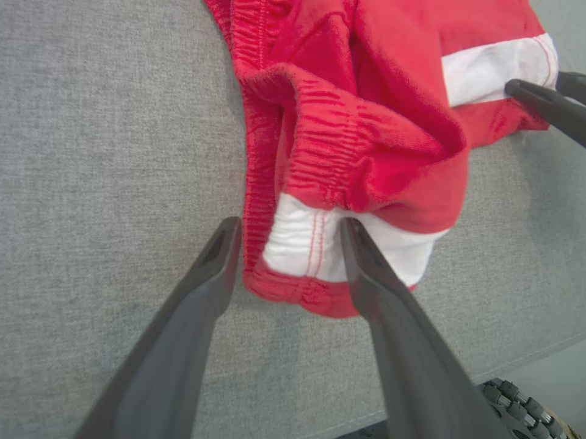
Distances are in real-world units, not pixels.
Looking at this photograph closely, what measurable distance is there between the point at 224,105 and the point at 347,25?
0.063 metres

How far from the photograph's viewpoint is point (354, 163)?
90mm

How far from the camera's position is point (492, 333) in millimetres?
192

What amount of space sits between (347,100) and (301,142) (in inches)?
0.78

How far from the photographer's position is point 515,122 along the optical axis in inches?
7.81

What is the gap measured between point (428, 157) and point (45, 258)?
0.462ft

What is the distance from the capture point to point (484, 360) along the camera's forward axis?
190mm

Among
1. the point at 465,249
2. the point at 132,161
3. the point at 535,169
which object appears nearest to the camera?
the point at 132,161

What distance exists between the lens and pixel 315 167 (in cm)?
8.8

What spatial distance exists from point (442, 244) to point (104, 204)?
176mm

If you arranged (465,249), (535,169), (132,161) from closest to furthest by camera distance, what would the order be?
(132,161), (465,249), (535,169)

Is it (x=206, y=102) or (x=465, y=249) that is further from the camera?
(x=465, y=249)

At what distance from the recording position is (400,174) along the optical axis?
91mm

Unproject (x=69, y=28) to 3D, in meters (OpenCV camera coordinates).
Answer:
(-0.097, -0.084, 0.118)

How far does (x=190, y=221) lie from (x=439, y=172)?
3.80 inches

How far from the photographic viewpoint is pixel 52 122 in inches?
4.36

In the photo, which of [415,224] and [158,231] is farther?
[158,231]

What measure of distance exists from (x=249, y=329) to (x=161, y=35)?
14.4 centimetres

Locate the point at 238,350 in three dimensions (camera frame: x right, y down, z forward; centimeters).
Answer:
(-2.4, 5.8, 13.2)

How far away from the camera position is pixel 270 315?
0.453ft

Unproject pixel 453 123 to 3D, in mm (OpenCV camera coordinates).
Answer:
(50, -30, 94)

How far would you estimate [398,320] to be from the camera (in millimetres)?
71

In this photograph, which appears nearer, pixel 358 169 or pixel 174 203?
pixel 358 169
